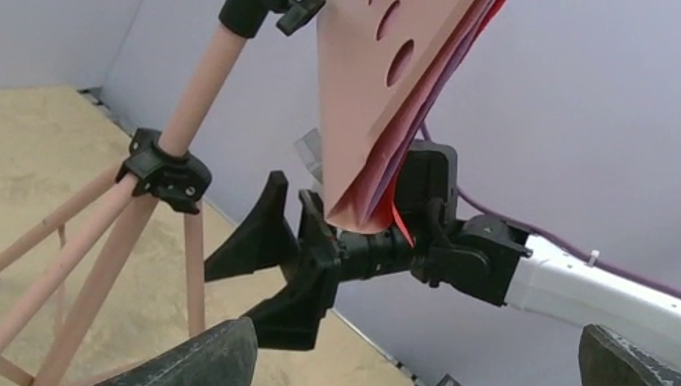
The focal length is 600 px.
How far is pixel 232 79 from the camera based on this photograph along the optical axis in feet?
3.141

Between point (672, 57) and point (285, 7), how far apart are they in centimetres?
52.5

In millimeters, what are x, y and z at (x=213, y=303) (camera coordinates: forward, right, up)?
(787, -157, -141)

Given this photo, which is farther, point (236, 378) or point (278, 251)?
point (278, 251)

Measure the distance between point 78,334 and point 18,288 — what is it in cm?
19.2

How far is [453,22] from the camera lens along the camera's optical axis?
7.87 inches

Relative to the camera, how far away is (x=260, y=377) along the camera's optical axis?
730 millimetres

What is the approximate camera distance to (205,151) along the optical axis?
3.312 ft

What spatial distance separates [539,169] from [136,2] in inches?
26.25

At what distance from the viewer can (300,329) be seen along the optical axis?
498 mm

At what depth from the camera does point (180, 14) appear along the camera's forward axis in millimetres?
979

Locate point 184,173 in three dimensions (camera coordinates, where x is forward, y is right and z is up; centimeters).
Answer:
(43.5, -10.4, 1.2)

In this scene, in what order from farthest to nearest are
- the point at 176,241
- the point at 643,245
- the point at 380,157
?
the point at 176,241
the point at 643,245
the point at 380,157

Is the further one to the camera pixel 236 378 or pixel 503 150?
pixel 503 150

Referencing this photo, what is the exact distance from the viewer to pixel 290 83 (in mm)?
916

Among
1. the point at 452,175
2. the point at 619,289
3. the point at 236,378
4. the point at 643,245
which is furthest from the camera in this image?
the point at 643,245

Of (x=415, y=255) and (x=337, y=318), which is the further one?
(x=337, y=318)

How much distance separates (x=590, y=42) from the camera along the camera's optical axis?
2.348ft

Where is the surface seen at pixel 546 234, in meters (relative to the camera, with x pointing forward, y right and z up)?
(0.523, 0.188, -0.038)

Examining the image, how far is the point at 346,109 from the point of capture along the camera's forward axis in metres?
0.268

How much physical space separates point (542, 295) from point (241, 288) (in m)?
0.467

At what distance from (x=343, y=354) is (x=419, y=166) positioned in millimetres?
415

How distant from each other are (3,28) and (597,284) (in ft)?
2.601
